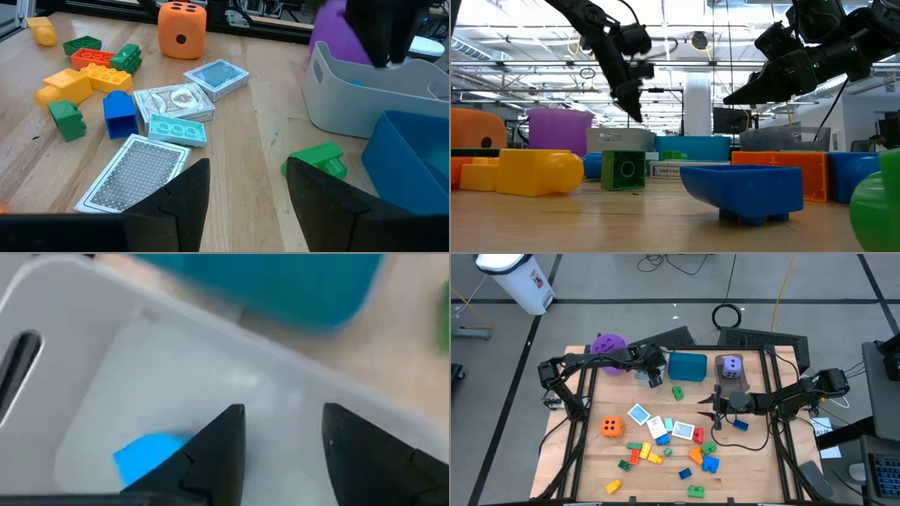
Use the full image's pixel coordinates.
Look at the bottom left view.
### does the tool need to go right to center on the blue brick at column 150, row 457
No.

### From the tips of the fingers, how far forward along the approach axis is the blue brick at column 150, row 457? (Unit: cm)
Something like 5.8cm.

